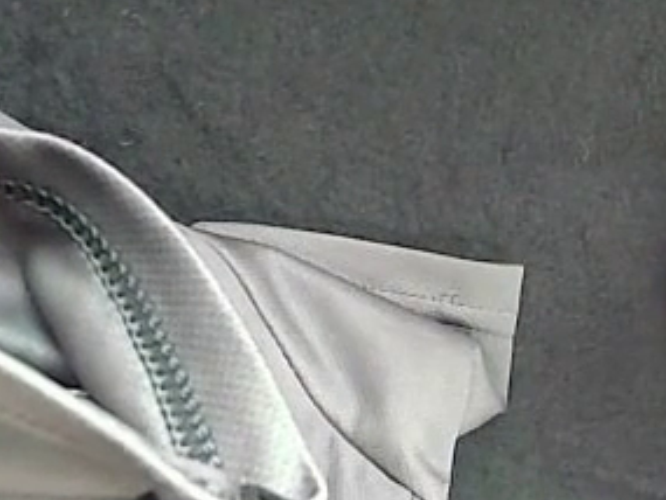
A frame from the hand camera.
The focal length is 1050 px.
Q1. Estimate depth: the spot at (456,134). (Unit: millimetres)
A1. 283 millimetres.

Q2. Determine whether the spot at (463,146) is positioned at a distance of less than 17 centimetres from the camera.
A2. No.

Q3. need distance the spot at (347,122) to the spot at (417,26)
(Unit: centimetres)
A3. 3.1 centimetres.

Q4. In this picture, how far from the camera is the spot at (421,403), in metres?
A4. 0.271 metres.

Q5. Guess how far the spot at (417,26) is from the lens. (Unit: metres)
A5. 0.283 metres.

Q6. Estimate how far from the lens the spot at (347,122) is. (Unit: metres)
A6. 0.281 metres.

